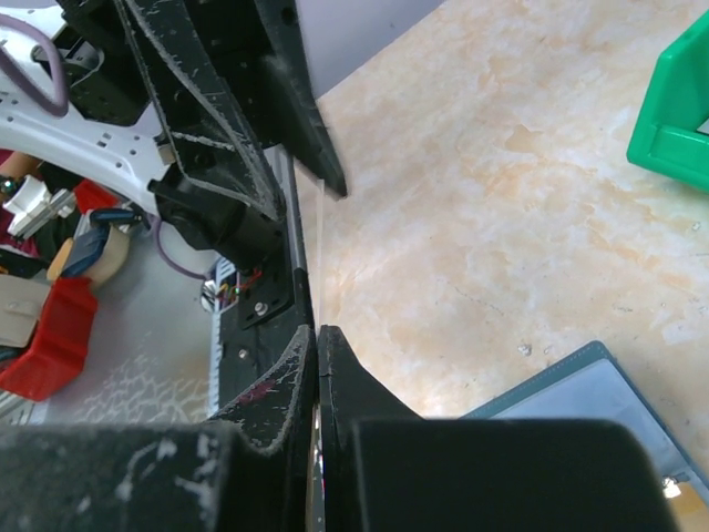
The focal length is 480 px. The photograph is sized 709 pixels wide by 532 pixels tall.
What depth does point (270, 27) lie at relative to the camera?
19.8cm

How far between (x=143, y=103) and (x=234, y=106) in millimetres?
169

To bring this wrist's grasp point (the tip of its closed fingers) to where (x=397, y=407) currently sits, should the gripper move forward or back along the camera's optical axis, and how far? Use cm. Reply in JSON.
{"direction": "back", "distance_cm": 6.3}

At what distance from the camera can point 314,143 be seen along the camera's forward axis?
7.65 inches

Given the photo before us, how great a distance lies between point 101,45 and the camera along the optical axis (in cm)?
29.3

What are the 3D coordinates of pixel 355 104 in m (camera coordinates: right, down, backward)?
(0.000, -0.215, -0.641)

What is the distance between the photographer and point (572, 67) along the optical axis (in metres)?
0.444

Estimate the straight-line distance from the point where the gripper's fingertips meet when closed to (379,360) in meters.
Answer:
0.252

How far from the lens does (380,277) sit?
1.453 ft

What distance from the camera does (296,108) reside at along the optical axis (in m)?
0.196

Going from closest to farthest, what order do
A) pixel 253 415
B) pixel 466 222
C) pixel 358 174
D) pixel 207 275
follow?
pixel 253 415 < pixel 466 222 < pixel 358 174 < pixel 207 275

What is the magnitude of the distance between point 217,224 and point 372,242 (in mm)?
157

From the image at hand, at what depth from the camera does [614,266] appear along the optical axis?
32.3 centimetres

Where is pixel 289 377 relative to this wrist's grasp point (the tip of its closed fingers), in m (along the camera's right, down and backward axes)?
(-0.003, 0.001, 0.050)

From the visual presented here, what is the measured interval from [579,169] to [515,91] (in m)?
0.132

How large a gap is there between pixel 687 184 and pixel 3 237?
1684 mm

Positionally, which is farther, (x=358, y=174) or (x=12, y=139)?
(x=358, y=174)

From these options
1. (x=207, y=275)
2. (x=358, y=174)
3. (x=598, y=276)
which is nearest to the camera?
(x=598, y=276)

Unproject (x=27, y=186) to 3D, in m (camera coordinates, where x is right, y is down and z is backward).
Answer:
(-0.864, -0.209, -1.220)

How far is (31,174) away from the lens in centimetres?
127.5

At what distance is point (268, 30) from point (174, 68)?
43mm

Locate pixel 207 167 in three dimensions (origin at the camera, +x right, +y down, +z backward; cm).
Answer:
(-6.9, -4.6, -22.3)

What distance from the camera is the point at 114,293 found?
752 mm

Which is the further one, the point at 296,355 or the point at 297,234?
the point at 297,234

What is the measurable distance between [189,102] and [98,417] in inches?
20.29

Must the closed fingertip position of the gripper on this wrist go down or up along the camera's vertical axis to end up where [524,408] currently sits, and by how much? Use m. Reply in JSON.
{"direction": "down", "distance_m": 0.063}

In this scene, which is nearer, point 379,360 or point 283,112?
point 283,112
